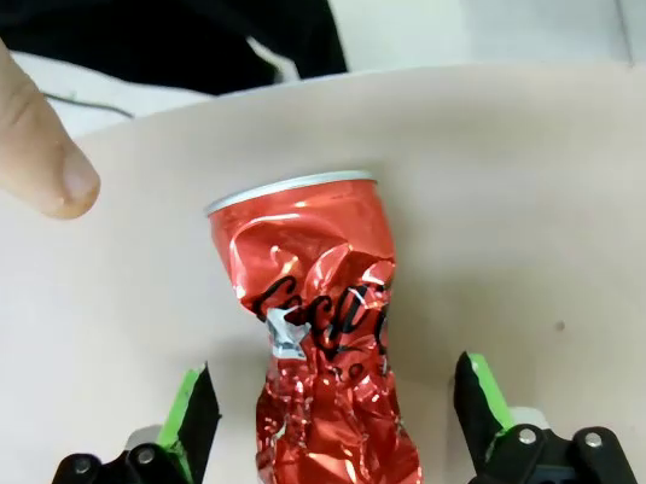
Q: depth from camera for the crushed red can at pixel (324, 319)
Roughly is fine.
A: 11cm
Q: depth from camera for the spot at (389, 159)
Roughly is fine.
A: 15cm
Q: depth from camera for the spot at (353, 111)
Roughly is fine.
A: 15cm
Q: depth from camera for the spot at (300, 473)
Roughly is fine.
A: 11cm
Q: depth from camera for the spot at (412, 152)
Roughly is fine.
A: 14cm
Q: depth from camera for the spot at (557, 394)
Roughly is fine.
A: 14cm
